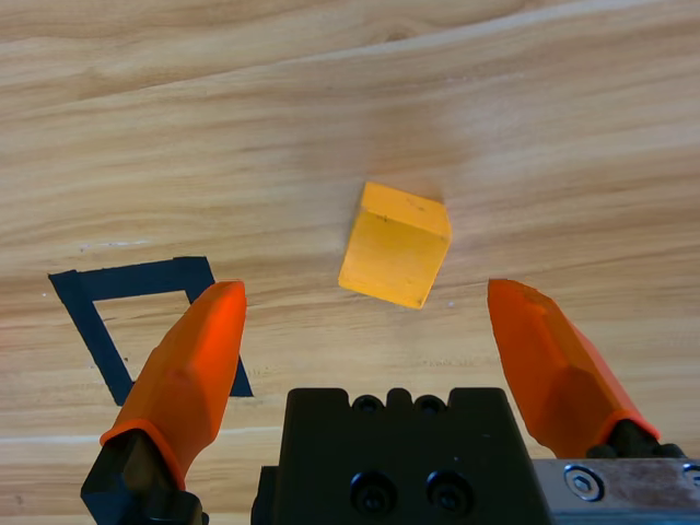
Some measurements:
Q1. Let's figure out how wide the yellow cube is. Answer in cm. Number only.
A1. 4.0

